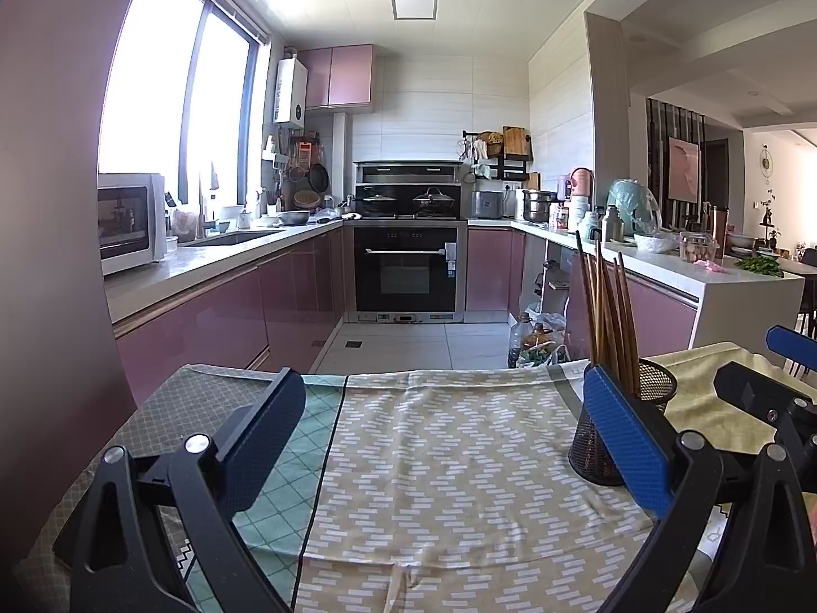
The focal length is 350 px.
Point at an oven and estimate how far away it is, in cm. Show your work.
Location: (408, 275)
Endpoints: (353, 270), (465, 271)
Span in pixels = sqrt((465 - 353)^2 + (271 - 270)^2) = 112 px
Physical span ≈ 82.8 cm
Distance = focal length * physical span / span in pixels = 350 * 82.8 / 112 = 258.8 cm
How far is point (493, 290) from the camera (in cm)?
263.7
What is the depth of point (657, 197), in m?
3.15
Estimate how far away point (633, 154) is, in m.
3.03
